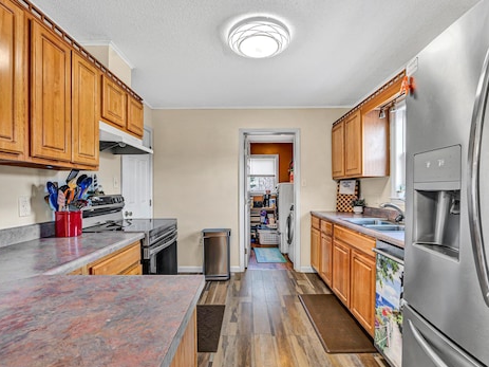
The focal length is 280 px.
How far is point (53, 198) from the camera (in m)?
1.93
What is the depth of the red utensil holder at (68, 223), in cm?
193.1
